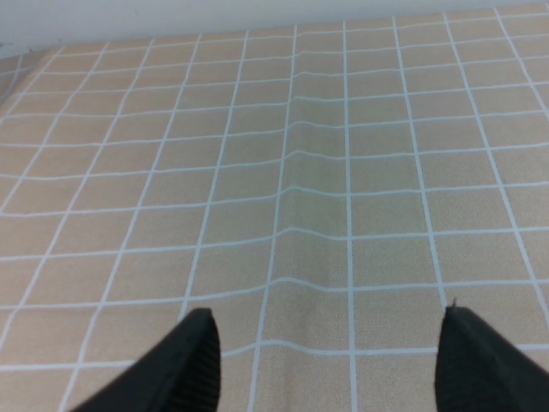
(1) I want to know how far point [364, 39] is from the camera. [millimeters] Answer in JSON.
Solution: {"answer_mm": 514}
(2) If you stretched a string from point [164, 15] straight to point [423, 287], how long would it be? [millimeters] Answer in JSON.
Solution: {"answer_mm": 421}
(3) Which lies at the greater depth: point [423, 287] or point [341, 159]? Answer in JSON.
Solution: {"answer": "point [341, 159]"}
